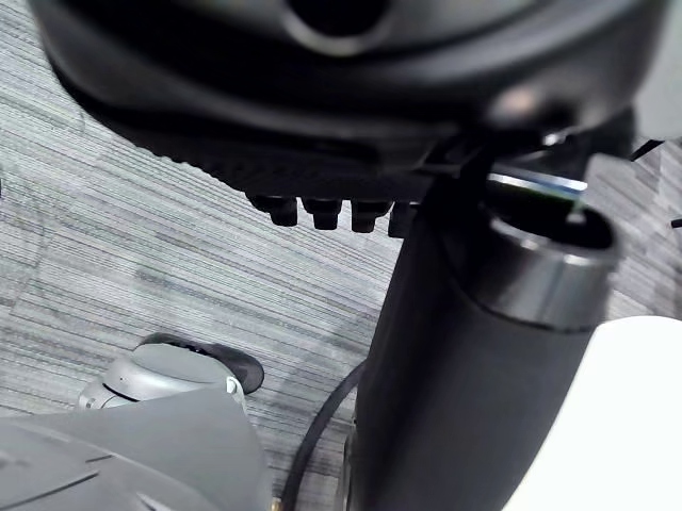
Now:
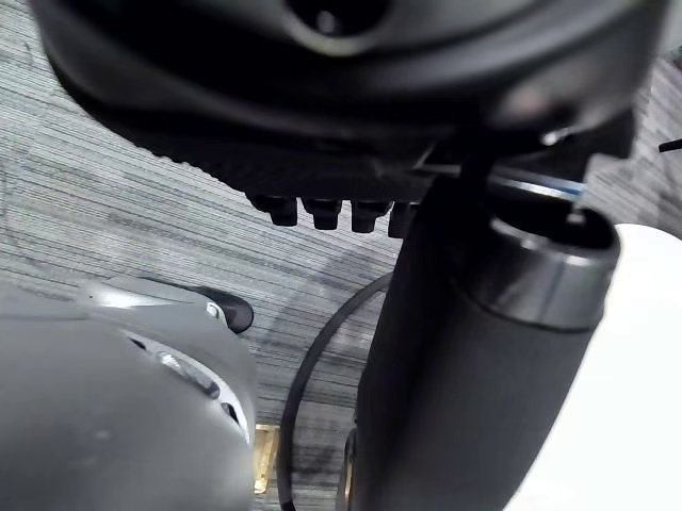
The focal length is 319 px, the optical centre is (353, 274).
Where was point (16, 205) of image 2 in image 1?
[49, 259]
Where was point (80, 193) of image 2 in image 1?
[111, 249]
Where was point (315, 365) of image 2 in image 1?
[323, 432]
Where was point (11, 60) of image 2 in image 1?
[62, 124]
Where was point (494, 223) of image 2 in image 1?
on the gripper
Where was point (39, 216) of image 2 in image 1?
[70, 270]
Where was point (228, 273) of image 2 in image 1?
[243, 331]
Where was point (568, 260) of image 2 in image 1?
on the gripper
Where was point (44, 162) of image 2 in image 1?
[81, 219]
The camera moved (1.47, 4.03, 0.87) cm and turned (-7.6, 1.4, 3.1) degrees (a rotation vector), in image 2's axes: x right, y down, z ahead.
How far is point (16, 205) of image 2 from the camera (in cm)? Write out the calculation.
Same point in image 1: (49, 259)
Lens distortion: small
Without the rotation = (49, 259) rotated by (7.6, -1.4, -3.1) degrees = (28, 233)
Disparity in y = 233 - 205 = 28 px
Pixels from centre = 233 - 274 = -41 px
Depth = (focal length * move down - pixels from centre * move ahead) / disparity = (319 * 4.03 - (-41) * 0.87) / 28 = (1285.57 - (-35.67)) / 28 = 1321.24 / 28 = 47.2 cm
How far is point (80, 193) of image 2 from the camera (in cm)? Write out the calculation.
Same point in image 1: (111, 249)
Lens distortion: small
Without the rotation = (111, 249) rotated by (7.6, -1.4, -3.1) degrees = (92, 219)
Disparity in y = 219 - 193 = 26 px
Pixels from centre = 219 - 274 = -55 px
Depth = (focal length * move down - pixels from centre * move ahead) / disparity = (319 * 4.03 - (-55) * 0.87) / 26 = (1285.57 - (-47.85)) / 26 = 1333.42 / 26 = 51.3 cm
